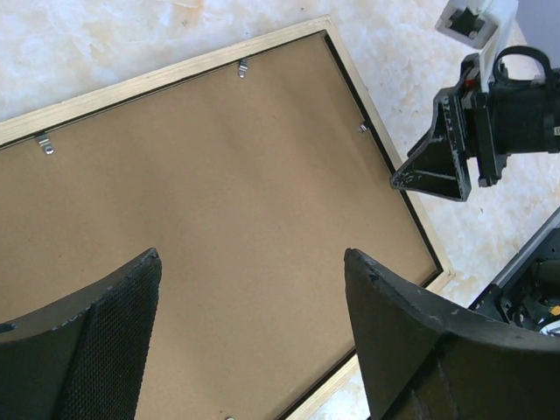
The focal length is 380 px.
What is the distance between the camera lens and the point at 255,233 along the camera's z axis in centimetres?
36.2

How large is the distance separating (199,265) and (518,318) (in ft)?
1.443

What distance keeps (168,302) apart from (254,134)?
17.9 cm

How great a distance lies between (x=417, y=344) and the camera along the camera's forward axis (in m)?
0.085

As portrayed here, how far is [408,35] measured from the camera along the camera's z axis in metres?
0.511

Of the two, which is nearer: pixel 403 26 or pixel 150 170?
pixel 150 170

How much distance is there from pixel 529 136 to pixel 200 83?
28.2cm

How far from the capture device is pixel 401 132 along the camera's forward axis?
1.571 feet

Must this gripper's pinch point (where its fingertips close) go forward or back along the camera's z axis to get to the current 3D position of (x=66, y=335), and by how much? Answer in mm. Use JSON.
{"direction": "back", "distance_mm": 78}

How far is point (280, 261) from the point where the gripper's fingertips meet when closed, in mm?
223

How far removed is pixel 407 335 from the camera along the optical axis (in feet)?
0.296

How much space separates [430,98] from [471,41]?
22.2 centimetres

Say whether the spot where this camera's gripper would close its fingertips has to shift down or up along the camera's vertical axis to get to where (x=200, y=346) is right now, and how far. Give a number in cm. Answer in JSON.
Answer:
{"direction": "down", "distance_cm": 9.9}

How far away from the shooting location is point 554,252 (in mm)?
588

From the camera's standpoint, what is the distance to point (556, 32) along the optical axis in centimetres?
65.1

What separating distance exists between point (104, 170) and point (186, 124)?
0.085 m

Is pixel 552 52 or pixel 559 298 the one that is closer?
pixel 559 298

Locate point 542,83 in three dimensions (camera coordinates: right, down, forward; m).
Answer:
(0.202, -0.098, 0.304)

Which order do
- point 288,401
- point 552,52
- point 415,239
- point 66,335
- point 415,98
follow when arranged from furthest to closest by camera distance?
point 552,52 → point 415,98 → point 415,239 → point 288,401 → point 66,335

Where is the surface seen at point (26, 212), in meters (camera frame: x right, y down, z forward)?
(-0.193, 0.002, 0.273)

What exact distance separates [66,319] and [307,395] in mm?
332

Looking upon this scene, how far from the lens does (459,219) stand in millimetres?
508

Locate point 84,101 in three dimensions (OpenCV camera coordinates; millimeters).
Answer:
(-158, -88, 294)

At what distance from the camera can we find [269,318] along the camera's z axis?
1.171ft

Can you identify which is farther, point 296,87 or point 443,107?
point 296,87

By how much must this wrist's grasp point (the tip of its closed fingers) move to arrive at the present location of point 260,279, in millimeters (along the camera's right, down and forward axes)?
(-8, 46, 208)

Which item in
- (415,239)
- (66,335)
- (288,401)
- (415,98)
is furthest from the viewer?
(415,98)
